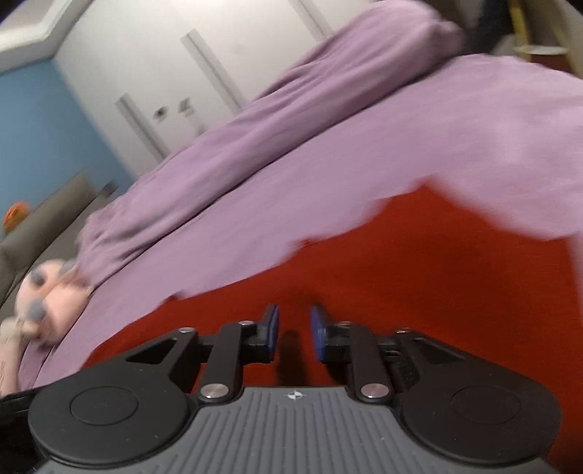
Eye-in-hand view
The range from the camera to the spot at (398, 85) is 44.4 centimeters.
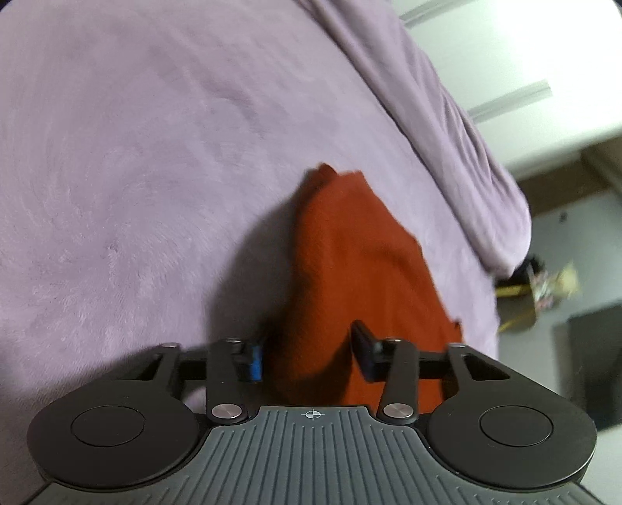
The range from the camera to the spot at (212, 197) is 15.5 centimeters.
